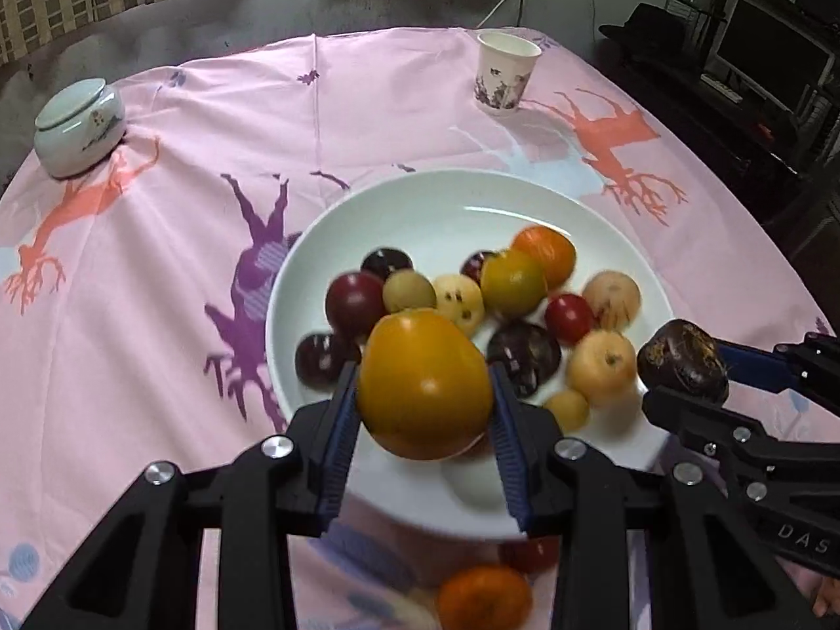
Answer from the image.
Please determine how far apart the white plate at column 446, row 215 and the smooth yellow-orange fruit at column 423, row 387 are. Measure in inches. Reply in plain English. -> Roughly 8.6 inches in a straight line.
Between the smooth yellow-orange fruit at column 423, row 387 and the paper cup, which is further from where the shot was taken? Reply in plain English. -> The paper cup is further.
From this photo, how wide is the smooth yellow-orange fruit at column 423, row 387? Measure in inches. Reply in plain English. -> Around 1.4 inches, I'd say.
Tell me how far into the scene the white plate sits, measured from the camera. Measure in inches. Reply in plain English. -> 11.9 inches or so.
